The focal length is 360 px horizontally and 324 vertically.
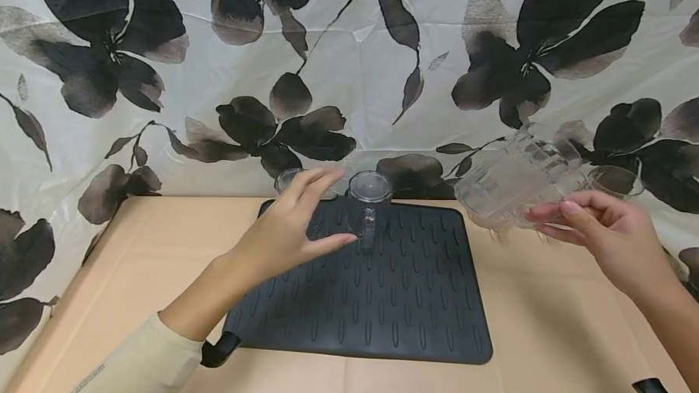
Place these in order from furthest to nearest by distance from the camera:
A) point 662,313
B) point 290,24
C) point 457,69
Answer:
point 457,69 → point 290,24 → point 662,313

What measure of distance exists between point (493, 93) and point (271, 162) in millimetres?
404

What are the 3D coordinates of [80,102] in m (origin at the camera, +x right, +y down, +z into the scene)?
(-0.387, -0.150, 0.494)

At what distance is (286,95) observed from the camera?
1.754ft

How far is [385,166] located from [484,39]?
0.961ft

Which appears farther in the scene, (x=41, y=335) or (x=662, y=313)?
(x=41, y=335)

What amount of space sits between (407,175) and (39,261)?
600mm

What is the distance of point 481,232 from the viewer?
2.316 feet

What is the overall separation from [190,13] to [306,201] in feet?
1.089

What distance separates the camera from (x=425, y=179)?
28.04 inches

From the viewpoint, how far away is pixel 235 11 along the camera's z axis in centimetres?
41.5

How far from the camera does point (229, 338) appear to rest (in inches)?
17.12

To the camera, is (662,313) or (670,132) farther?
(670,132)

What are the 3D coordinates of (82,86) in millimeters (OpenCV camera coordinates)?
(-378, -173, 484)

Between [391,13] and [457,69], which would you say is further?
[457,69]

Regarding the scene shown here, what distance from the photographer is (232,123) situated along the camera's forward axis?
1.866ft

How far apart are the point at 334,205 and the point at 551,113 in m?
0.418

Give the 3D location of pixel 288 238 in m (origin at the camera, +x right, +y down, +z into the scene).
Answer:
(-0.064, 0.048, 0.382)

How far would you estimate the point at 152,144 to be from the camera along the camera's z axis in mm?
647

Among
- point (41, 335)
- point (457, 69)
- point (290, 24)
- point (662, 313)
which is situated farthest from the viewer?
point (41, 335)

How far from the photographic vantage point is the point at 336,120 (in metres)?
0.583

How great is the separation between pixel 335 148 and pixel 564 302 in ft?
1.538

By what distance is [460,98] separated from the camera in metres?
0.541
